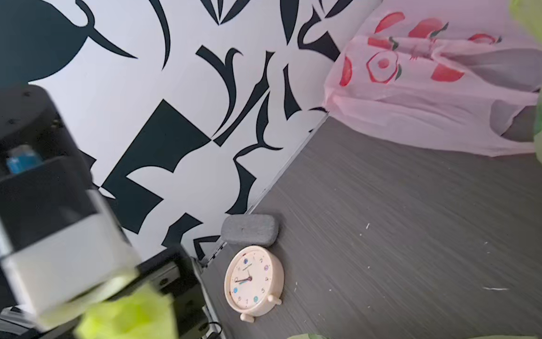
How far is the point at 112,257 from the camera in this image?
9.8cm

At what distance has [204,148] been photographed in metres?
0.68

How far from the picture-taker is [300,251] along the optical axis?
0.59 m

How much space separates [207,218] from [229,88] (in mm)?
291

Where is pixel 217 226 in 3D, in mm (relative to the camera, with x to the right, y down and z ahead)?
(-138, 136, 784)

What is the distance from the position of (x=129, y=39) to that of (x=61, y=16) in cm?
9.9

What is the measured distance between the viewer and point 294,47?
69.9 cm

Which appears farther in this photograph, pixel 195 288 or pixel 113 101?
pixel 113 101

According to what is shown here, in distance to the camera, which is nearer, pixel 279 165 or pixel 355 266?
pixel 355 266

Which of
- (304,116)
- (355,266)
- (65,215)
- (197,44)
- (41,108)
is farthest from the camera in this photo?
(304,116)

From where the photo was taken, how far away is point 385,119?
59.9cm

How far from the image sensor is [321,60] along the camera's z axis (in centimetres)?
74.4

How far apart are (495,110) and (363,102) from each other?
0.691 feet

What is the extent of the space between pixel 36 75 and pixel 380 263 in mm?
602

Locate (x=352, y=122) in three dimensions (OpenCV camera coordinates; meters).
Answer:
(0.158, -0.084, 0.654)

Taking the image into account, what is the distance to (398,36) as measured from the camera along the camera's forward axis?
2.138 feet

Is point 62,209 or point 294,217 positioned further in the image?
point 294,217

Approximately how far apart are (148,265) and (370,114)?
0.54 meters

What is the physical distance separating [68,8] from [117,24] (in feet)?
0.23

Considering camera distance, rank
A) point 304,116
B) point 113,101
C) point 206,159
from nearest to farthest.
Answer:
point 113,101
point 206,159
point 304,116

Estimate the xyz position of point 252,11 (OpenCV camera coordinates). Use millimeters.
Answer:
(-38, -276, 626)

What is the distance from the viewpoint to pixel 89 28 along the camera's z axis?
0.50 metres

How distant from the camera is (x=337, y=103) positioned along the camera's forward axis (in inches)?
26.44
